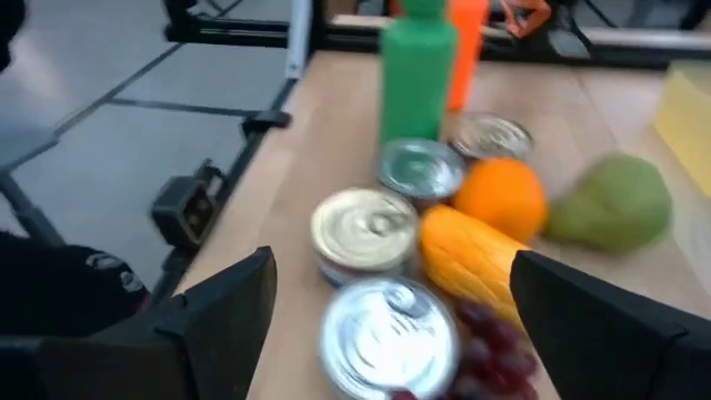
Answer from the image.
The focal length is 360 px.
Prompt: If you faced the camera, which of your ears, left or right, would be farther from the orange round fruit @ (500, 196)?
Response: right

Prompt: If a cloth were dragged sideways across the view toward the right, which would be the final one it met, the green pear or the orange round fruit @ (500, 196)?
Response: the green pear

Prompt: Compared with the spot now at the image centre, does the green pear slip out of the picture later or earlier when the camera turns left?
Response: earlier

